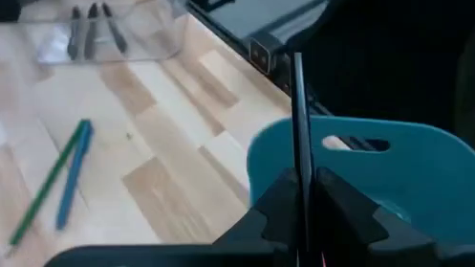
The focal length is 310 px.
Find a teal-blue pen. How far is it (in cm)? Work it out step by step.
Location: (87, 126)
Opposite edges: (58, 229), (89, 120)
Size in the image = sqrt((89 - 58)**2 + (229 - 120)**2) = 113 px
Physical size ~ 14.0 cm
Distance = focal length * physical size / size in the image = 310 * 14.0 / 113 = 38.4 cm
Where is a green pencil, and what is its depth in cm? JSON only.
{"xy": [34, 208], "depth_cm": 34.3}
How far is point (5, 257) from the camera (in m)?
0.315
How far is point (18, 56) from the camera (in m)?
0.484
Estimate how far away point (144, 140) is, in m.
0.396
